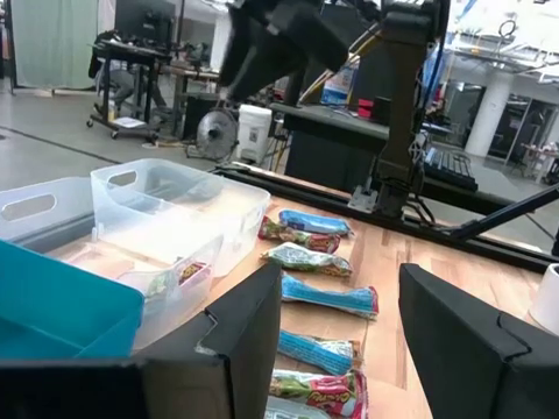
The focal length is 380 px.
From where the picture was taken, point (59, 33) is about 500.1 cm away.
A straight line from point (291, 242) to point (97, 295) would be 35.9 cm long.
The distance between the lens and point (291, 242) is 62.3 cm.
